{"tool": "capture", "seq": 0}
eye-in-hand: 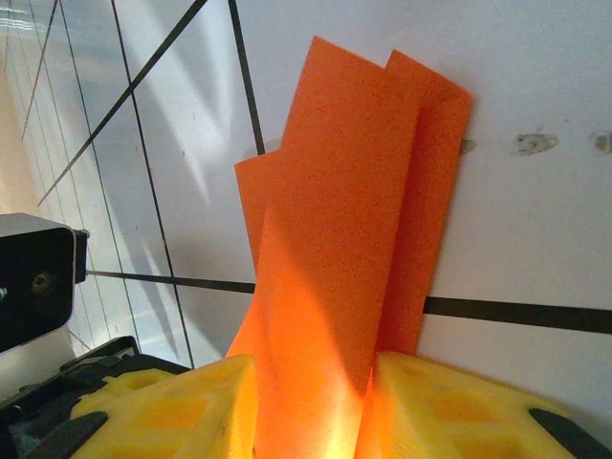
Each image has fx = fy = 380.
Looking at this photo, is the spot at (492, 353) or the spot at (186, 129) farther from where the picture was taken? The spot at (186, 129)
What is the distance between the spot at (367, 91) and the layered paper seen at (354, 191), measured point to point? 0.8 inches
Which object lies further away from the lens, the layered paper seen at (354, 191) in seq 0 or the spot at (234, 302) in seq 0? The spot at (234, 302) in seq 0
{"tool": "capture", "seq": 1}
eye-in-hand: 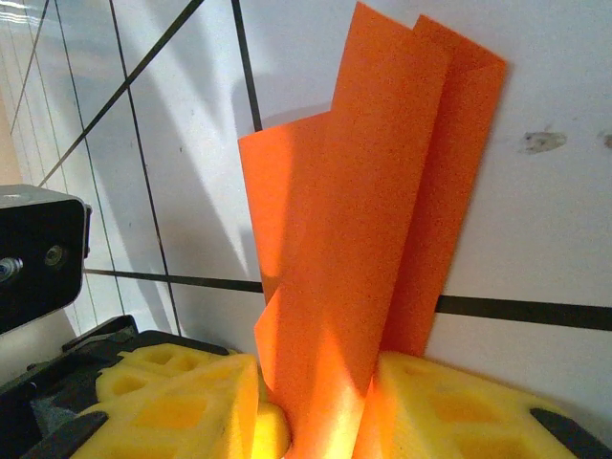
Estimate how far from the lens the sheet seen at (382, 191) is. 3.0 inches
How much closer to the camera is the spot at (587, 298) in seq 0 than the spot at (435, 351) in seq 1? 1.0 inches
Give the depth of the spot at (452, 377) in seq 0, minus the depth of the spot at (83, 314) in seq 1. -12.3 inches
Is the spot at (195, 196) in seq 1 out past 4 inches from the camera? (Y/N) Y
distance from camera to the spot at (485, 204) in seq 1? 2.7 inches
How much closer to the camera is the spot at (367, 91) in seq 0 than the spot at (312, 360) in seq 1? 0.9 inches
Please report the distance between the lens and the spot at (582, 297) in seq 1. 2.4 inches
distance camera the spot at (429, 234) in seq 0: 3.0 inches
